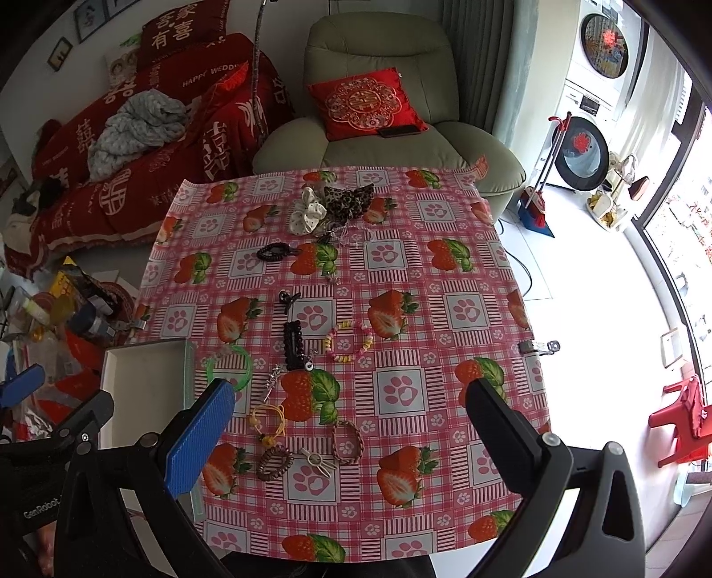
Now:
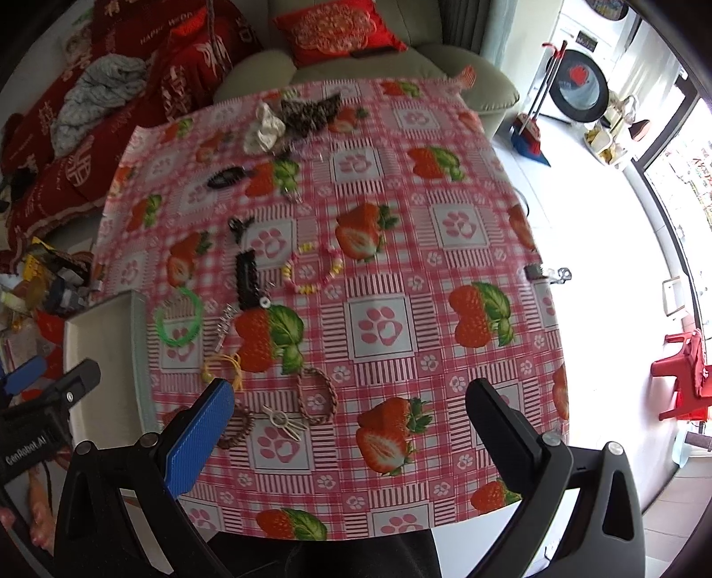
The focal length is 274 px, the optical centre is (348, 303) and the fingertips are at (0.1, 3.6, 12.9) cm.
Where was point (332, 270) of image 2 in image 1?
[365, 345]
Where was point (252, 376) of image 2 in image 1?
[293, 424]
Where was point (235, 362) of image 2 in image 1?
[280, 411]
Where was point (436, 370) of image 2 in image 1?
[442, 425]
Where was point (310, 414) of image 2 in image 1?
[341, 456]
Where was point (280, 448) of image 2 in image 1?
[312, 483]
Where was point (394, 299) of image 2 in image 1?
[412, 370]
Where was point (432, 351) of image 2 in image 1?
[440, 411]
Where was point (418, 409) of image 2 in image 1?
[427, 455]
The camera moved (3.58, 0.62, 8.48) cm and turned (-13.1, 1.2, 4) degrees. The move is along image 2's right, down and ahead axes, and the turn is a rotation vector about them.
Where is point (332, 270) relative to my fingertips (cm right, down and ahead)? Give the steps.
In image 1: (365, 345)
Lens distortion: small
Corrected for the turn = (365, 345) rotated by (13.1, -1.2, -4) degrees = (360, 281)
Disparity in x = 360 - 332 = 28 px
Pixels from centre = 360 - 348 = 12 px
Depth = (focal length * move right - pixels from centre * move ahead) / disparity = (274 * 3.58 - 12 * 8.48) / 28 = (980.92 - 101.76) / 28 = 879.16 / 28 = 31.4 cm
Right of the camera = (x - centre x) * depth / focal length = (332 - 348) * 31.4 / 274 = -1.8 cm
Down from the camera = (y - centre y) * depth / focal length = (270 - 303) * 31.4 / 274 = -3.8 cm
From the fingertips = (right, down, depth) - fingertips = (-1.8, -3.8, 31.4) - (0.1, 3.6, 12.9) = (-1.9, -7.4, 18.5) cm
Between the fingers? no
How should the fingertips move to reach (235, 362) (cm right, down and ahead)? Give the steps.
In image 1: (280, 411)
Lens distortion: too large to triangulate
Depth by eye: about 29.0 cm
Right of the camera: about -13.0 cm
Down from the camera: about 6.7 cm
From the fingertips = (right, down, depth) - fingertips = (-13.0, 6.7, 29.0) - (0.1, 3.6, 12.9) = (-13.1, 3.1, 16.1) cm
Between the fingers? no
